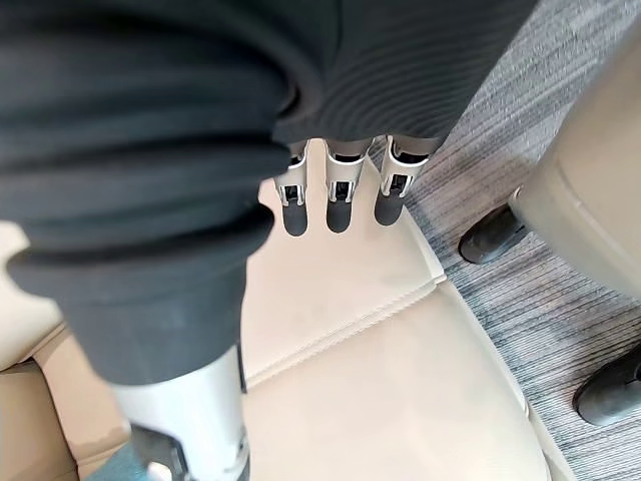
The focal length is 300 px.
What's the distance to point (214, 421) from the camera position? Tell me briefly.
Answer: The scene depth at point (214, 421) is 63 mm.
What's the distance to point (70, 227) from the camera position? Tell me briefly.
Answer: The scene depth at point (70, 227) is 44 mm.
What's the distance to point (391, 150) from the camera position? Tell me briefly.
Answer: The scene depth at point (391, 150) is 127 mm.
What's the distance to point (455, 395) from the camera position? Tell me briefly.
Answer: The scene depth at point (455, 395) is 254 mm.
